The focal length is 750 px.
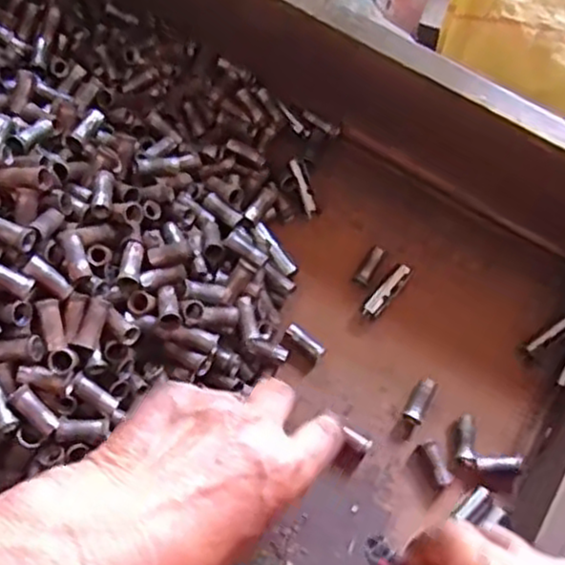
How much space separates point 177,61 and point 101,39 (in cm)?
5.2

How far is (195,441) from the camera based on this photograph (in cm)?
29.9

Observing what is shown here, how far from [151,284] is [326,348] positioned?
0.11 m

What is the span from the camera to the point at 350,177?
455mm

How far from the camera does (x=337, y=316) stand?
0.43 m

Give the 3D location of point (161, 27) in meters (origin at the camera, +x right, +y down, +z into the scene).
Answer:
(-0.078, -0.164, 0.482)

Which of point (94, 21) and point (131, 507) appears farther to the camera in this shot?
point (94, 21)

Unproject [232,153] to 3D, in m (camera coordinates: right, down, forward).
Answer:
(-0.030, -0.077, 0.448)

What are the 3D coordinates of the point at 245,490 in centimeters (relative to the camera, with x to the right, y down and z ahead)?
(-1.4, 8.2, 29.4)

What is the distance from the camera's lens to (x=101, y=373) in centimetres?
36.3

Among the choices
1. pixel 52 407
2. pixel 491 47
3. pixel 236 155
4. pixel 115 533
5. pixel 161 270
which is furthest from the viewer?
pixel 491 47

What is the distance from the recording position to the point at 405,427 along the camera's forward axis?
413 millimetres

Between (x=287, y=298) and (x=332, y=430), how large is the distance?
110mm

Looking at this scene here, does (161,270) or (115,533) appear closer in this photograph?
(115,533)

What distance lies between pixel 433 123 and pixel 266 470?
0.831 feet

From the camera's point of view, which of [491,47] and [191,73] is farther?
[491,47]

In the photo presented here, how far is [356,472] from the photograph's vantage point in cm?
40.6

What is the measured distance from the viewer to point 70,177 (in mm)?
392

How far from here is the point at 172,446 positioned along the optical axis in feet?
0.98

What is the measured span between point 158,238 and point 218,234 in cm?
3.5

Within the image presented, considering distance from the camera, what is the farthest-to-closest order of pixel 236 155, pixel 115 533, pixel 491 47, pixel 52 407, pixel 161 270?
pixel 491 47
pixel 236 155
pixel 161 270
pixel 52 407
pixel 115 533

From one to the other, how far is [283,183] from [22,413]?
202 mm

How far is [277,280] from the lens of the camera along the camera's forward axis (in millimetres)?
425
